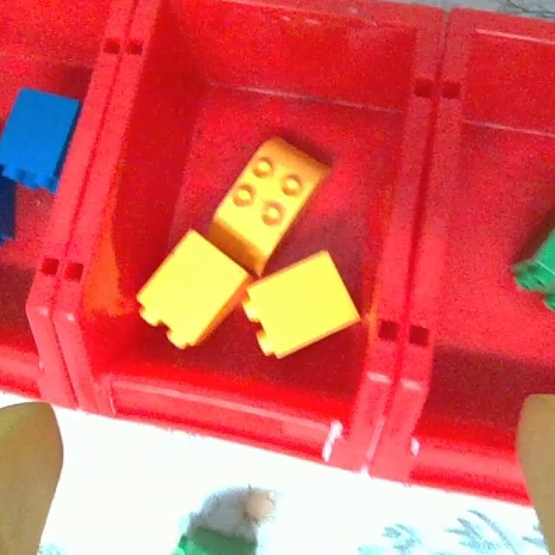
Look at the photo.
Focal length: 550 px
How wide should I open the fingers to get around the yellow lego at pixel (300, 306)? Give it in cm. 4 cm wide.
Not the length, the width: how wide is the orange-yellow brick at pixel (198, 285)? Give it in cm. roughly 3 cm
